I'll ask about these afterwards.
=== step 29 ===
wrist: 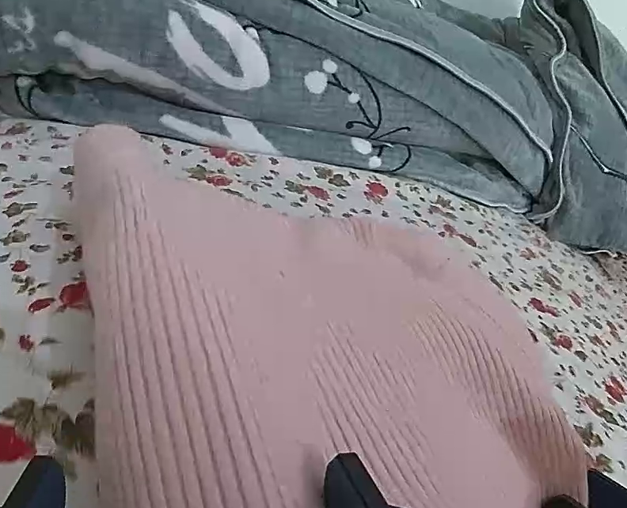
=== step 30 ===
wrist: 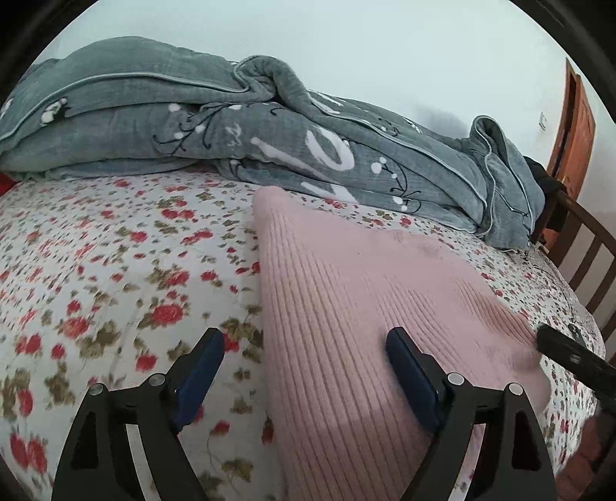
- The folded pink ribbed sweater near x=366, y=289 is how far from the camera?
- about 5.4 inches
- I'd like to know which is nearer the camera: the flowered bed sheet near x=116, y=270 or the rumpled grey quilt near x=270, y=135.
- the flowered bed sheet
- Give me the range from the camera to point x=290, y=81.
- about 12.5 inches
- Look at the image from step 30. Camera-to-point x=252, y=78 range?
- about 12.4 inches
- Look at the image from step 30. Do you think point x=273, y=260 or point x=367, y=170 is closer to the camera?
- point x=273, y=260
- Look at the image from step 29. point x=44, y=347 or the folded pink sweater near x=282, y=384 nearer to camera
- the folded pink sweater near x=282, y=384
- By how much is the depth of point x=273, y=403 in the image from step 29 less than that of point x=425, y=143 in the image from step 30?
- 11.3 inches
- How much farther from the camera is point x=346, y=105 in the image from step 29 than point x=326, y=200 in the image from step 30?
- 2.4 inches
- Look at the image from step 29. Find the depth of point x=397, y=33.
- about 17.7 inches
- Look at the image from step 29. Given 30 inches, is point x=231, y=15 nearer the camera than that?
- yes
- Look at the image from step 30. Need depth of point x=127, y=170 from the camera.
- about 11.6 inches
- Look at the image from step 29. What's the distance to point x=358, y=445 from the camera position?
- about 5.2 inches
